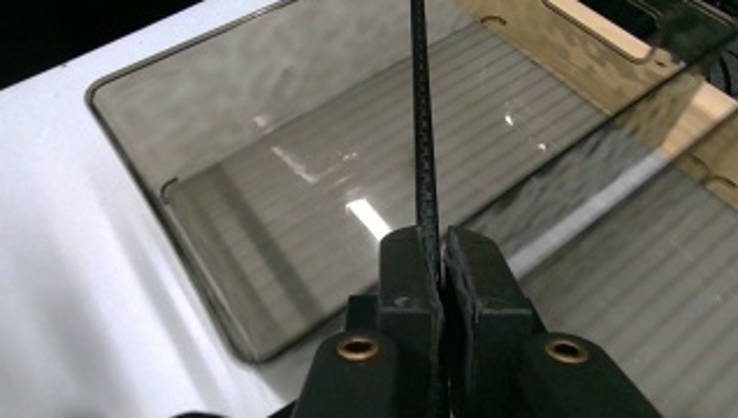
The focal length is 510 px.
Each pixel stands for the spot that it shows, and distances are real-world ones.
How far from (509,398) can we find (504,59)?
11.67 inches

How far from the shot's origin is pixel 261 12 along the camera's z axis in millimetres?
257

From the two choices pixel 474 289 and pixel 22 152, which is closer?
pixel 474 289

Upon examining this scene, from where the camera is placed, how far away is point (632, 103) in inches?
8.13

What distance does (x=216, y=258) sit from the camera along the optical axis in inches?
10.45

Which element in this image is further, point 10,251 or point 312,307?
point 10,251

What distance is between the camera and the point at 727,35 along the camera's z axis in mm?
226

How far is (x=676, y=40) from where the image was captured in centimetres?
25.7

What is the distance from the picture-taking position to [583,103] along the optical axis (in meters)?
0.307

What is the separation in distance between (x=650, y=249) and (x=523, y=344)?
0.711 feet

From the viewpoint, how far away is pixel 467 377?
73mm

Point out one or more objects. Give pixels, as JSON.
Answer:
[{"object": "black chopstick", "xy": [423, 91]}]

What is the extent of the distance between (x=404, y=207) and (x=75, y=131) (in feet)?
0.714

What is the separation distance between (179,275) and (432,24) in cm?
22.0

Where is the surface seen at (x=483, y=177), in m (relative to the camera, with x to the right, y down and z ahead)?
(0.064, -0.017, 0.281)

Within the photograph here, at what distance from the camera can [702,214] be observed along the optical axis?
0.258 m

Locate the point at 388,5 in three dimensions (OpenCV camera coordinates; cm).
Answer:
(1.2, -11.9, 30.0)

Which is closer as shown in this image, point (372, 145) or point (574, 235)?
point (574, 235)
